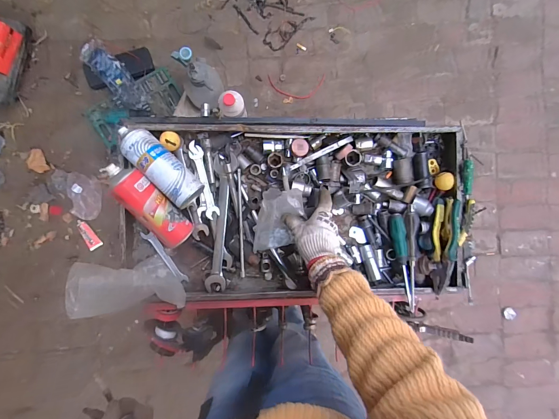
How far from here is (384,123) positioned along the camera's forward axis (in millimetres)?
604

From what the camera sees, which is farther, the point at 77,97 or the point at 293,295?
the point at 77,97

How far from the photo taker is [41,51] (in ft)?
4.185

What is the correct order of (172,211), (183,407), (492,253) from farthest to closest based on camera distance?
(492,253), (183,407), (172,211)

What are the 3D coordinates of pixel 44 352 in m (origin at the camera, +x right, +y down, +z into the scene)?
(-0.973, 0.590, 1.256)

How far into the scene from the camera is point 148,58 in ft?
4.093

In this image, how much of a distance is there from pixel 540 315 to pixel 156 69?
1.990 metres

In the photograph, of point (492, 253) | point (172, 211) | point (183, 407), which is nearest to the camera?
point (172, 211)

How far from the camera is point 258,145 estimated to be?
64.4 cm

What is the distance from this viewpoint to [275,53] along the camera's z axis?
128.2 centimetres

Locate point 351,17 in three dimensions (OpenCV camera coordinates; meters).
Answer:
(0.302, -0.802, 1.268)

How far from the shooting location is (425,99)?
128.4 cm

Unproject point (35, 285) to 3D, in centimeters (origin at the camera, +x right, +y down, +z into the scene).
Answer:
(-103.0, 32.2, 128.2)

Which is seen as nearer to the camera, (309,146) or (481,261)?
(309,146)

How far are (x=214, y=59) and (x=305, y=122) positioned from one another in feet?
2.902

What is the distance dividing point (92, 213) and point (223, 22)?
3.180ft

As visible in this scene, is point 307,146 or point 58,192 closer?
point 307,146

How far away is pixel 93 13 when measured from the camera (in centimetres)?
126.1

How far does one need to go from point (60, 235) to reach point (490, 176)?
1.822 m

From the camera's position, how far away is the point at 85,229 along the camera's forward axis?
1.264 metres

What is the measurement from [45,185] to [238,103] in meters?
0.891

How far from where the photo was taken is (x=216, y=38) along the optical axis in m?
1.263

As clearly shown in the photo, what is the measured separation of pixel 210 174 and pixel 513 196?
4.218 ft
